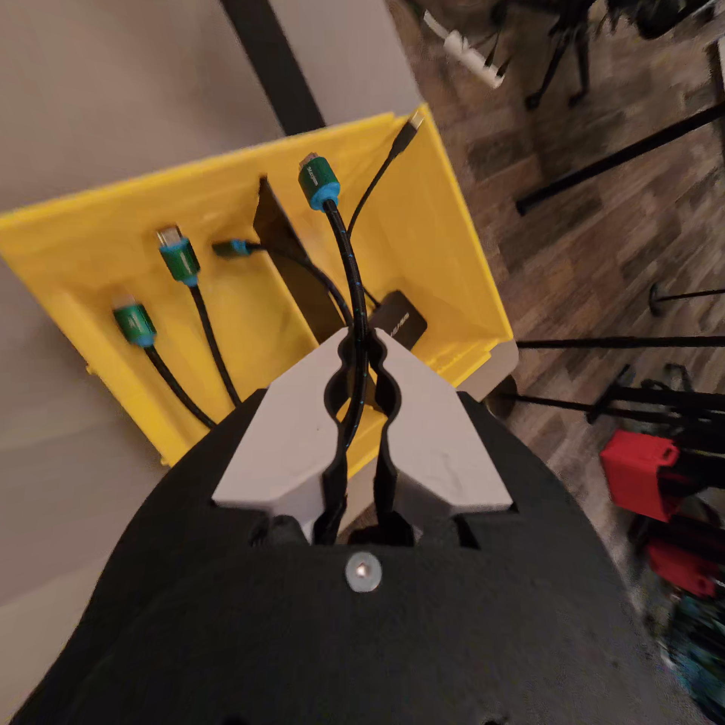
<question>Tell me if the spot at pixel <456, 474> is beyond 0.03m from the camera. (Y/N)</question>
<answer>Y</answer>
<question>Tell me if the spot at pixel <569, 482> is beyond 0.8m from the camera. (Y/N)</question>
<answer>Y</answer>
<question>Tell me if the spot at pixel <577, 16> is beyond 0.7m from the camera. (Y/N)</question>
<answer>Y</answer>
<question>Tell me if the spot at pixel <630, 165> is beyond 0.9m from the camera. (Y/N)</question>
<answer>Y</answer>
